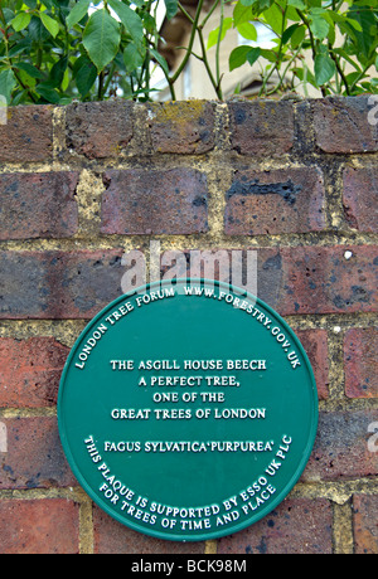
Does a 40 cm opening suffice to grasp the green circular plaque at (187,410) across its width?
Yep
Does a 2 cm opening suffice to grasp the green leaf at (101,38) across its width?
Nope
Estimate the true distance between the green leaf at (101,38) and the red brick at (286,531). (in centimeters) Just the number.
50.2
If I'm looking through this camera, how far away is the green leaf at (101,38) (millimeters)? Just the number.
811
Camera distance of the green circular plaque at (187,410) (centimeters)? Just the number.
82.0
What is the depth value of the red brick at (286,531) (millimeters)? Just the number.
818
